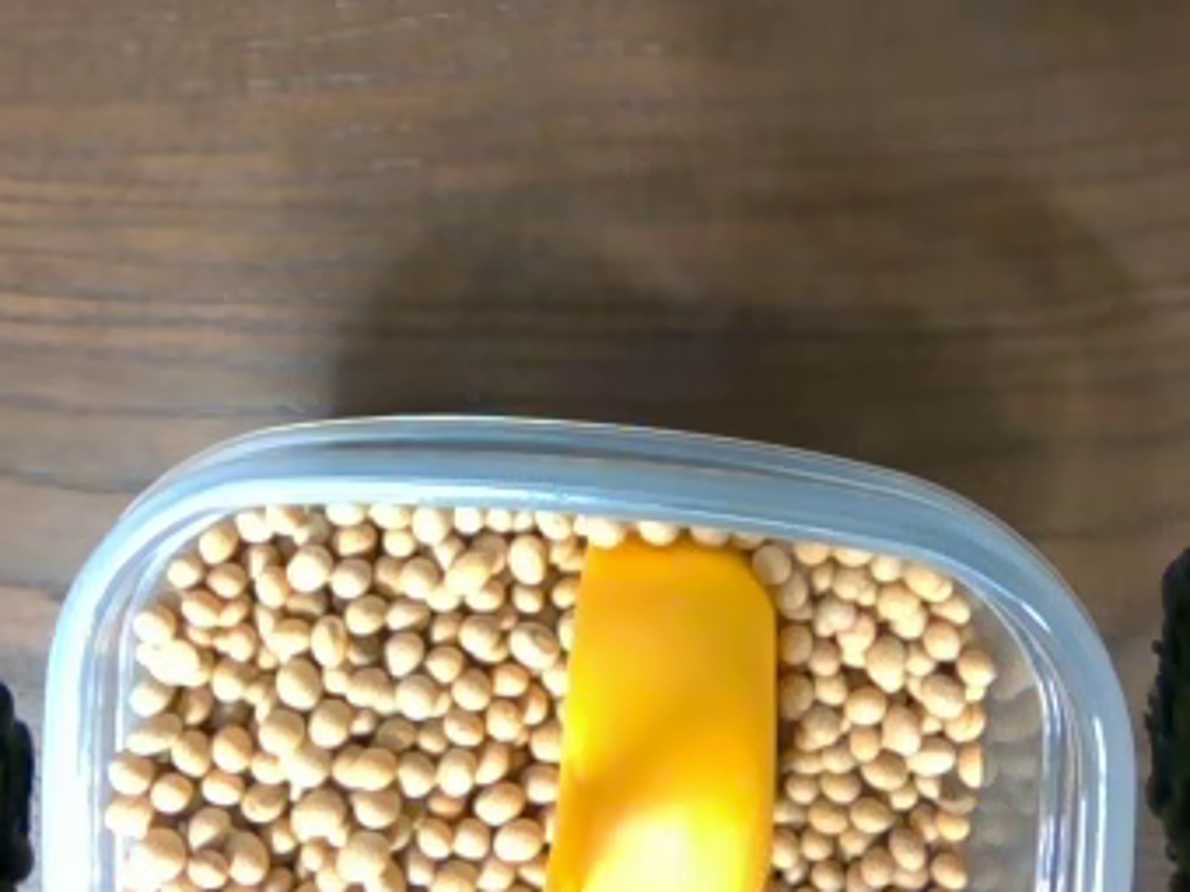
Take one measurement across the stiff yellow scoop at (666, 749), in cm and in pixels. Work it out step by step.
Physical span ≈ 3.2 cm
Edge pixels: (566, 737), (775, 762)
Apparent span = √((775 − 566)² + (762 − 737)²) = 210 px
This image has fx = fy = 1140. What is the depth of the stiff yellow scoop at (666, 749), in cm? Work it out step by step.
Distance = focal length × physical span / apparent span = 1140 × 3.2 / 210 = 17.4 cm
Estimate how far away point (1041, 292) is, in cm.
22.1
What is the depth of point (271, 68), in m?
0.234
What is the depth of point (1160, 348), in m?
0.219
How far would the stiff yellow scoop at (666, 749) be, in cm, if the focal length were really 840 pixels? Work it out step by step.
Distance = focal length × physical span / apparent span = 840 × 3.2 / 210 = 12.8 cm
